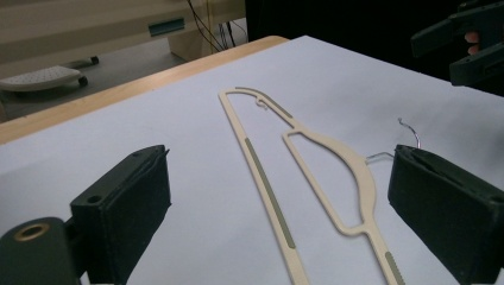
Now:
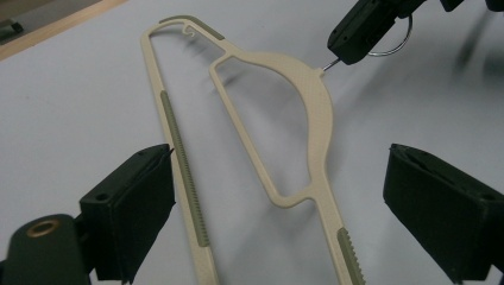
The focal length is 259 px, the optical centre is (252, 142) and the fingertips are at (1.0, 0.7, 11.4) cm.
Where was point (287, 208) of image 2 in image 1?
[348, 235]
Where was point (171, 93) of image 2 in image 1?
[252, 140]
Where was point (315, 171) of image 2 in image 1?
[367, 216]
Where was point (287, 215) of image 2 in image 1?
[349, 241]
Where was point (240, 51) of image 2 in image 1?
[306, 130]
